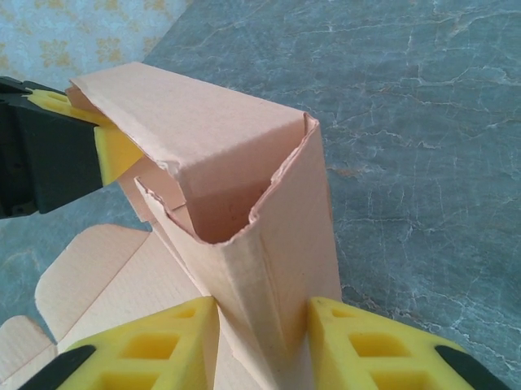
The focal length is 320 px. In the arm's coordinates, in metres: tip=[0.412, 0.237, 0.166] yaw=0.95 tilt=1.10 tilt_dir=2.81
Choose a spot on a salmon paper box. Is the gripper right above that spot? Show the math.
Salmon paper box: pixel (229, 187)
Spot straight below the gripper: (265, 311)
Gap right in the picture ~ 0.010 m (measured in the arm's xy plane; from this camera angle, the point appears left of the landing spot)
Gap up in the picture ~ 0.021 m
Picture right, in the arm's axes = (cos(yaw), sin(yaw)) = (cos(0.95), sin(0.95)) = (0.582, 0.813)
Picture up, in the arm's axes = (-sin(yaw), cos(yaw)) = (-0.813, 0.582)
Move = gap right * picture right + gap up * picture up = 0.010 * (0.582, 0.813) + 0.021 * (-0.813, 0.582) = (-0.011, 0.020) m
New position = tip + move = (0.412, 0.237) + (-0.011, 0.020) = (0.401, 0.257) m
Length of the move = sqrt((-0.011)**2 + 0.020**2) = 0.023 m
Lined up (within 0.02 m)? 0.023 >= 0.02, so no
